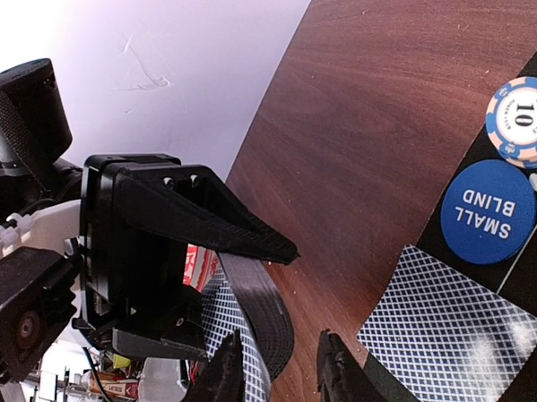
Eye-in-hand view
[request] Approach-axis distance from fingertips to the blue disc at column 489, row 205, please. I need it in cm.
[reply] 3.8cm
